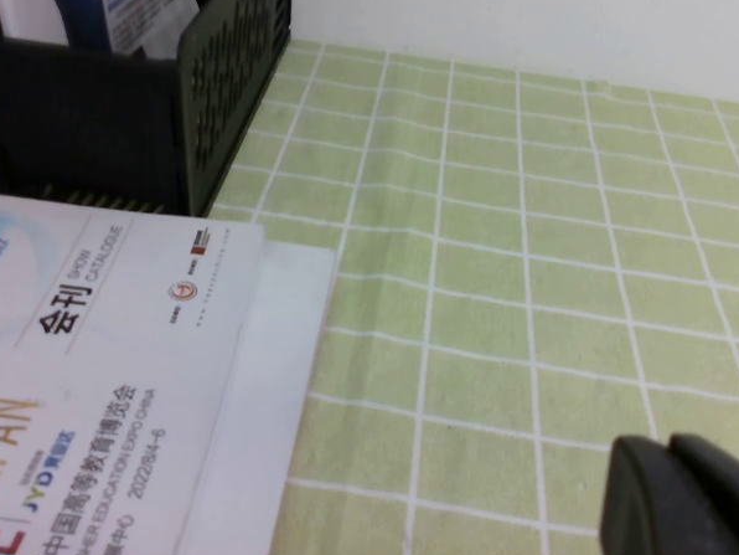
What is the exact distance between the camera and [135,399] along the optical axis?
10.71 inches

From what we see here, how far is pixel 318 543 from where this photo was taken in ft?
0.860

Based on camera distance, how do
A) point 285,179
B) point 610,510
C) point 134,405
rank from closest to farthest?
point 610,510 → point 134,405 → point 285,179

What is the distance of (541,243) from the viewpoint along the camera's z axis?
16.10 inches

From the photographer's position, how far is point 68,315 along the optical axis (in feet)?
0.965

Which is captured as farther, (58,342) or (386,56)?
(386,56)

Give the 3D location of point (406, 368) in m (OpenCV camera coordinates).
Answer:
(0.016, 0.040, 0.328)

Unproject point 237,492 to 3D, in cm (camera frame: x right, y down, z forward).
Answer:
(-4.6, 7.4, 25.8)

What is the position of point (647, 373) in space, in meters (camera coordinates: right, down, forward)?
(0.127, 0.044, 0.346)

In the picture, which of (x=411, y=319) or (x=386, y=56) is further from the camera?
(x=386, y=56)

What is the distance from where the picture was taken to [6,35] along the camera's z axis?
320 mm

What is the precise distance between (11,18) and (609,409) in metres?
0.305

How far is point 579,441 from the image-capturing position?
31.2cm

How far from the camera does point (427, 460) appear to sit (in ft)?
0.967

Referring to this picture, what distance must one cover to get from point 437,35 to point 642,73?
0.155m

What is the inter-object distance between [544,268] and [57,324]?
0.778ft

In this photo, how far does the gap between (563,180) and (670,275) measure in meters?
0.091

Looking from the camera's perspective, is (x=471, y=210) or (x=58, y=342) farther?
(x=471, y=210)

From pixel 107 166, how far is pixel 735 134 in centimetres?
42.2

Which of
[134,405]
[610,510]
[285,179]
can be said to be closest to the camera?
[610,510]

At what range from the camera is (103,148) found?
0.336m

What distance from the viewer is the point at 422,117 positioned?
494 mm

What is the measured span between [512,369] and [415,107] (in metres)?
0.229
